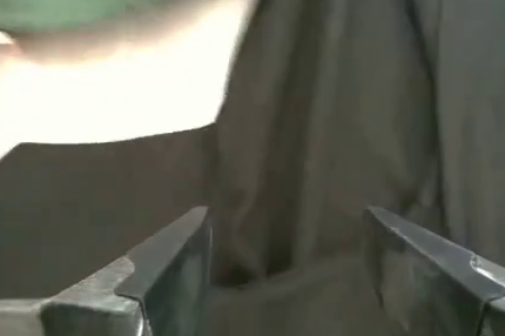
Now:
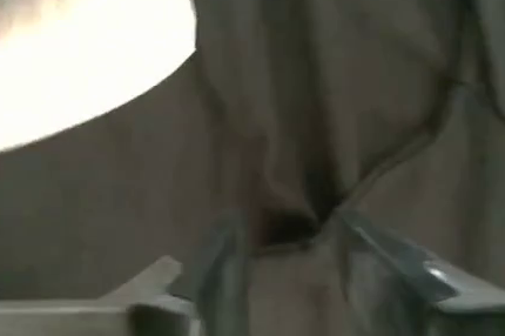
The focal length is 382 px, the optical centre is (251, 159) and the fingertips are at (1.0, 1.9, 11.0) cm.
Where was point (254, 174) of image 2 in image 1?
[222, 224]
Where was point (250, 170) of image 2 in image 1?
[220, 221]
